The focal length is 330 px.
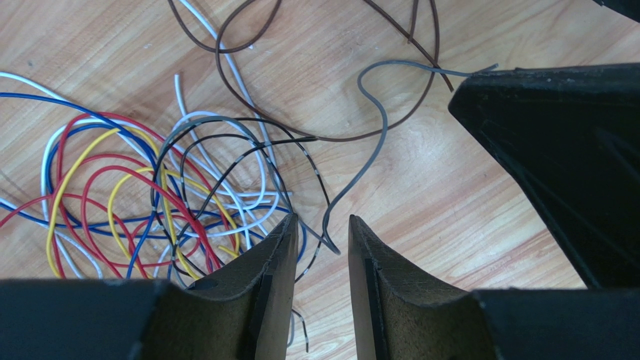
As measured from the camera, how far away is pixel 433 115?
0.177m

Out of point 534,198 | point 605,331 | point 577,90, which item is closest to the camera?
point 605,331

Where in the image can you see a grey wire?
[384, 127]

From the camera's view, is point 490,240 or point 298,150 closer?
point 298,150

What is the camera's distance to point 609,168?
0.066 meters

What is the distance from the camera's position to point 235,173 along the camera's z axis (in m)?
0.181

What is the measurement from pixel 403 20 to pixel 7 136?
21.2cm

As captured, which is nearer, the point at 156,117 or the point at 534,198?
the point at 534,198

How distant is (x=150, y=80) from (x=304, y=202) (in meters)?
0.103

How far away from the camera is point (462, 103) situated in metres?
0.088

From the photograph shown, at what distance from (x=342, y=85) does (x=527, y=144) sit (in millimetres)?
107

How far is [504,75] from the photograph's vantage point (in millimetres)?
78

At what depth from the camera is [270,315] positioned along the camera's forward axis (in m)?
0.070

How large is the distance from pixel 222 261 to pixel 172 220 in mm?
39

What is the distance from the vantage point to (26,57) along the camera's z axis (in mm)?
155

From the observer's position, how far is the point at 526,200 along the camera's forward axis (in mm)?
198

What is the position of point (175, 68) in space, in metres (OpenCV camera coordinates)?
(-0.075, -0.057, 0.161)

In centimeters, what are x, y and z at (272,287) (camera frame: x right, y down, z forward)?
(-1.2, 2.3, 7.2)
